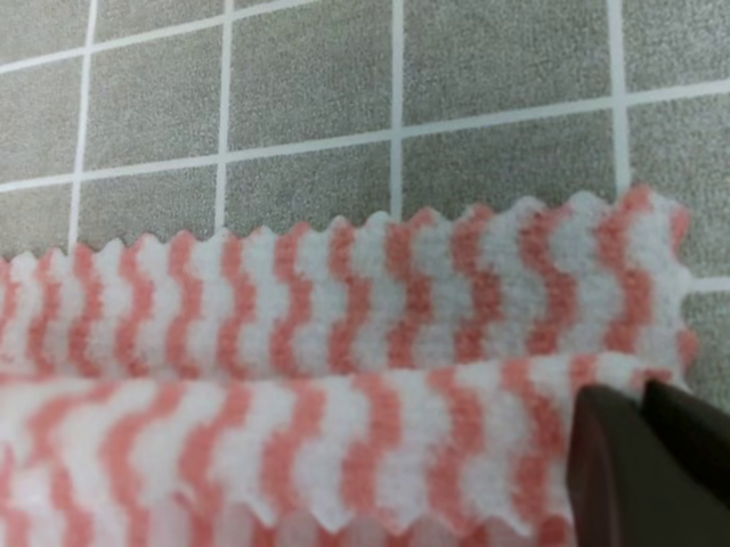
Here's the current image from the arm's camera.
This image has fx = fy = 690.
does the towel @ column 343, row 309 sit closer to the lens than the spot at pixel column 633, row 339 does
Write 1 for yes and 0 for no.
0

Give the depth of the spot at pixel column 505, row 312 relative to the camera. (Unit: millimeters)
145 mm

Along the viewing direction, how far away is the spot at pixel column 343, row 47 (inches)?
6.7 in

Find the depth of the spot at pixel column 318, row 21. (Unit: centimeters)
17.5 cm

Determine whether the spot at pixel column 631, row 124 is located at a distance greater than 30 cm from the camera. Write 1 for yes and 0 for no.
0

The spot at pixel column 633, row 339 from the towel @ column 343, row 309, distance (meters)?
0.061 m

